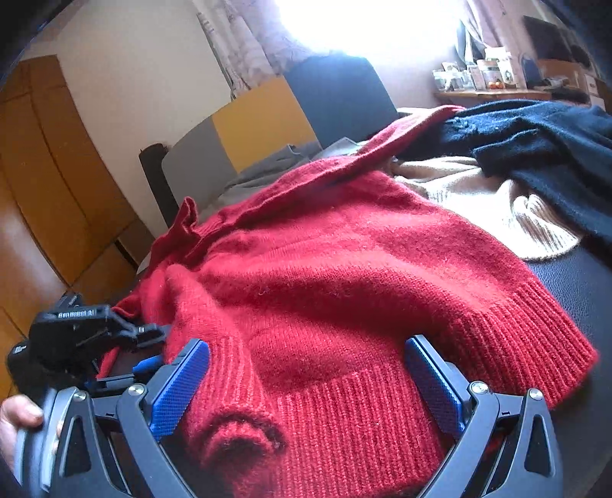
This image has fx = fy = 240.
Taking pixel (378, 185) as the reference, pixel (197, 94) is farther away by 0.720 m.
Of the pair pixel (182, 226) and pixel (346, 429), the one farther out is pixel (182, 226).
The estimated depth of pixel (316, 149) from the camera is 0.842 m.
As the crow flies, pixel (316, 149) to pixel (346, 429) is 0.925 m.
